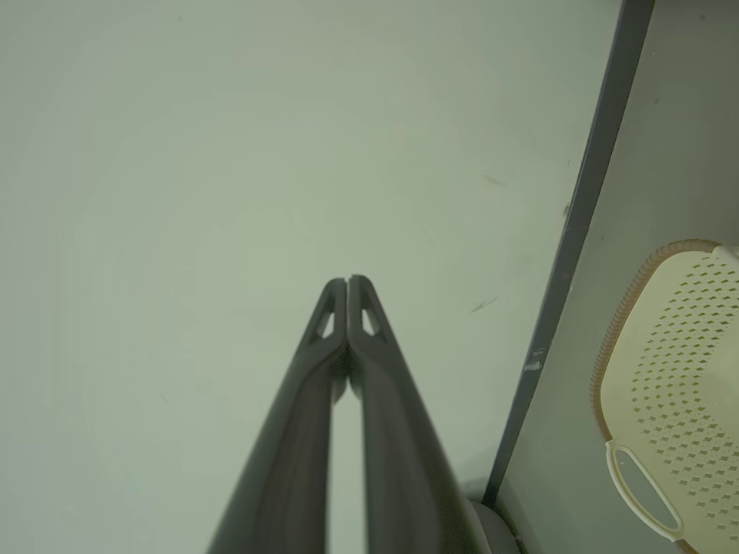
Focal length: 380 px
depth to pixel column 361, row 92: 47.1 cm
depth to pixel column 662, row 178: 48.6 cm
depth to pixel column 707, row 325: 44.1 cm
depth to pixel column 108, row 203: 47.1 cm
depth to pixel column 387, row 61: 45.6 cm
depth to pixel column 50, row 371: 57.5 cm
